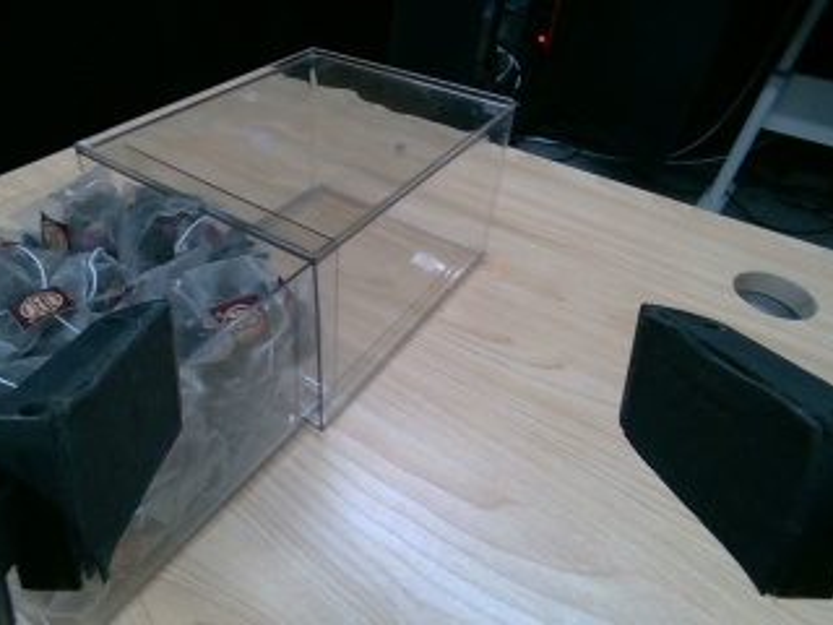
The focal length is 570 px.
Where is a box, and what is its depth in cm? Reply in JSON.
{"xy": [311, 178], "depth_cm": 45.5}
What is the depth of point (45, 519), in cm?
6.5
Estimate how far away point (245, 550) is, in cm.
24.3
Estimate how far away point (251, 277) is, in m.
0.229
